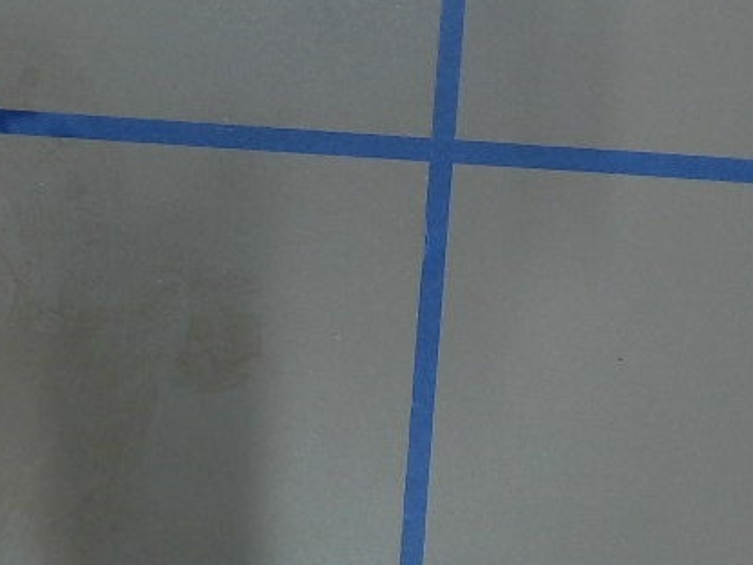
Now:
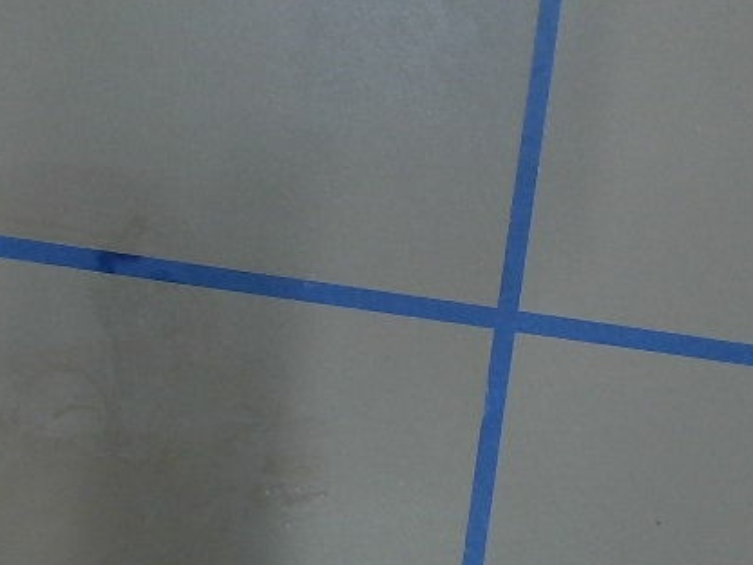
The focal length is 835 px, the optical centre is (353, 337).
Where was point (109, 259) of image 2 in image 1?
[2, 118]
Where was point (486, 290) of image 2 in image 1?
[417, 121]
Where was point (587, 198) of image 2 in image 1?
[520, 10]
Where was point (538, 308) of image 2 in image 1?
[476, 136]
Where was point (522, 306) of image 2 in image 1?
[458, 135]
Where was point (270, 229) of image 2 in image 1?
[175, 70]
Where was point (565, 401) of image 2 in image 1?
[511, 235]
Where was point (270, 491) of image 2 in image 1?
[198, 356]
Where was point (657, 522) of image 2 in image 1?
[620, 360]
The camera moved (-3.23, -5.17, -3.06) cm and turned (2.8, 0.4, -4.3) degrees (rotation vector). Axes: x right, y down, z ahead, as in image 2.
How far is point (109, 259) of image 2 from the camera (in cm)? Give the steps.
In image 1: (2, 118)
Lens distortion: small
Without the rotation = (2, 118) rotated by (-2.8, -0.4, 4.3) degrees = (15, 135)
Shift in y = 135 − 259 = -124 px
Pixels from centre = 135 − 337 = -202 px
Depth = (focal length × move down − pixels from centre × move ahead) ÷ shift = (835 × (-5.17) − (-202) × (-3.06)) ÷ (-124) = (-4316.95 − 618.12) ÷ (-124) = -4935.07 ÷ (-124) = 39.8 cm
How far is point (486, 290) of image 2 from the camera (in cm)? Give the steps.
In image 1: (417, 121)
Lens distortion: small
Without the rotation = (417, 121) rotated by (-2.8, -0.4, 4.3) degrees = (425, 169)
Shift in y = 169 − 290 = -121 px
Pixels from centre = 169 − 337 = -168 px
Depth = (focal length × move down − pixels from centre × move ahead) ÷ shift = (835 × (-5.17) − (-168) × (-3.06)) ÷ (-121) = (-4316.95 − 514.08) ÷ (-121) = -4831.03 ÷ (-121) = 39.9 cm
